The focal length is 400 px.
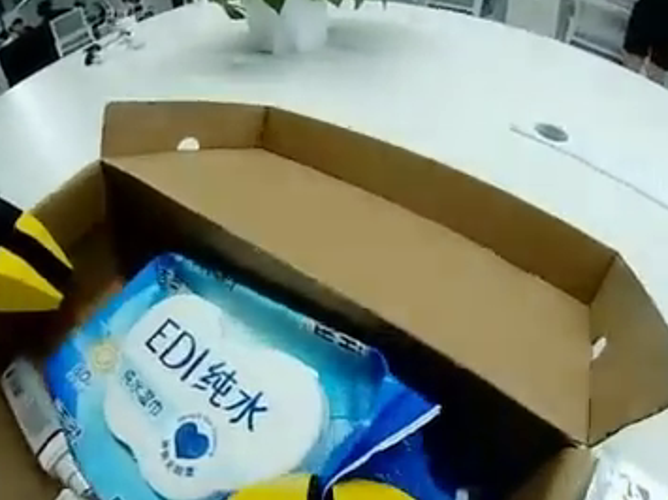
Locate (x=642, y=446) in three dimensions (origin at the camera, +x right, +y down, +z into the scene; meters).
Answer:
(0.181, 0.104, 0.155)

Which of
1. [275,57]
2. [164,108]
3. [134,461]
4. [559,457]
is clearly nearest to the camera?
[559,457]

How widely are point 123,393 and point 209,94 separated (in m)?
0.479

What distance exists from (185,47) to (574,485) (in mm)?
958

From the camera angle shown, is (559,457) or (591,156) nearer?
(559,457)

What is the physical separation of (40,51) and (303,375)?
131.01 inches

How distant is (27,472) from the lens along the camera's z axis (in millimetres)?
128

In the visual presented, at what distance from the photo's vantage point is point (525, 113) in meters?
0.432

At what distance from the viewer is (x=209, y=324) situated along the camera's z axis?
15.6cm

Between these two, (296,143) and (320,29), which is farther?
(320,29)

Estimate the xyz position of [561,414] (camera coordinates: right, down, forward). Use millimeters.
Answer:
(74, 50, 104)

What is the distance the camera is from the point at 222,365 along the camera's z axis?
139 mm

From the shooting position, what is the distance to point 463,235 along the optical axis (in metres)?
0.256

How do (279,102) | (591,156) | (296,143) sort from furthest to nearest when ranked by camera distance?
(279,102), (591,156), (296,143)

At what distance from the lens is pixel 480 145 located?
373 mm

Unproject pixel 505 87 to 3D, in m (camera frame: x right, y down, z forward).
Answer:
(0.241, -0.237, 0.495)

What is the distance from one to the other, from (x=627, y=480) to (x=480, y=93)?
0.469m

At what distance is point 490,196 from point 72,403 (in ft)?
0.858

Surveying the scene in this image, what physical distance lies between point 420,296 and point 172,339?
10.4cm

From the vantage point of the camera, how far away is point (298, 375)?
133 millimetres

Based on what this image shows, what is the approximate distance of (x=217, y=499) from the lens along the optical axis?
0.106 meters

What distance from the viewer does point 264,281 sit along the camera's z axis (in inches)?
6.44

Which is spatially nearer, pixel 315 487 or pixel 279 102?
pixel 315 487
